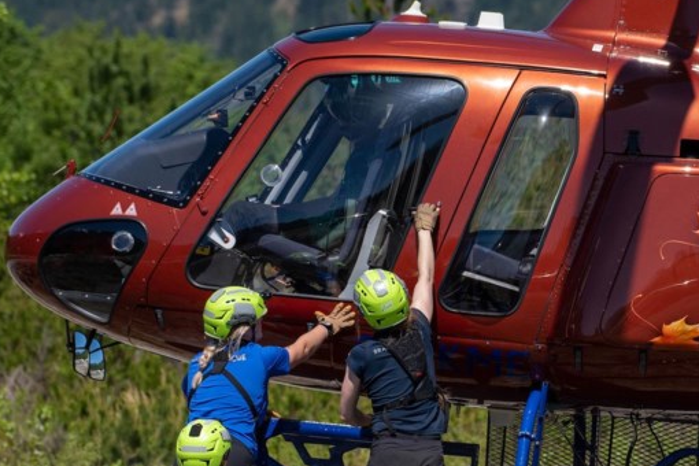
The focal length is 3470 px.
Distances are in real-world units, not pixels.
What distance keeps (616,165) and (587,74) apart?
0.51m

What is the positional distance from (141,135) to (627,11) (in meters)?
2.71

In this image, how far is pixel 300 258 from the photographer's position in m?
17.6

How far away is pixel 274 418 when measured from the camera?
1805 cm

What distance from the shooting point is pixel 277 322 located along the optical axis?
58.2 feet

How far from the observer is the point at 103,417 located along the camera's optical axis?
3722 cm

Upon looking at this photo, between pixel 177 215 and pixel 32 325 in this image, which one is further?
pixel 32 325

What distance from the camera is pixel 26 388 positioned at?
41707 mm

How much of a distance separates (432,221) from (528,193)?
53cm

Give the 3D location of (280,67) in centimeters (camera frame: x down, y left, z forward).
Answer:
(-85, 36, 1803)

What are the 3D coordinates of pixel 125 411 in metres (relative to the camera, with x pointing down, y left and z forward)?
(1.92, 2.40, 37.31)

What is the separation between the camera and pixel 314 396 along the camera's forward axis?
132 ft

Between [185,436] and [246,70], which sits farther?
[246,70]

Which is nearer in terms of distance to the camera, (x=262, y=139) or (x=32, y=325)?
(x=262, y=139)

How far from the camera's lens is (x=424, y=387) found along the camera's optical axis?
16.6 m

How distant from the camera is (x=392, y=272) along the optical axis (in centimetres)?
1724

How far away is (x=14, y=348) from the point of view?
44.3 m

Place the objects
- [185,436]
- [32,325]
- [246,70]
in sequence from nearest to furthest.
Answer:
[185,436] < [246,70] < [32,325]

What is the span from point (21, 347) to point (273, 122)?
2683 centimetres

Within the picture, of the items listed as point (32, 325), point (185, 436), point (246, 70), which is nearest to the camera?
point (185, 436)

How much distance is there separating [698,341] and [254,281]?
90.6 inches

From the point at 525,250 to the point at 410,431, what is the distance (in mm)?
1258

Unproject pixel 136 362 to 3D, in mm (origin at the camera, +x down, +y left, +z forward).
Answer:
(1587, 2610, 42643)
